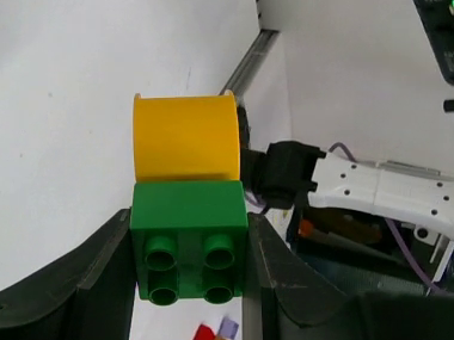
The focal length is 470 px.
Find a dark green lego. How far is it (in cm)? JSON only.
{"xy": [189, 226], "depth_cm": 12.5}
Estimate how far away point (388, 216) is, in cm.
57.5
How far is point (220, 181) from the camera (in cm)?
13.7
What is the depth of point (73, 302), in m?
0.08
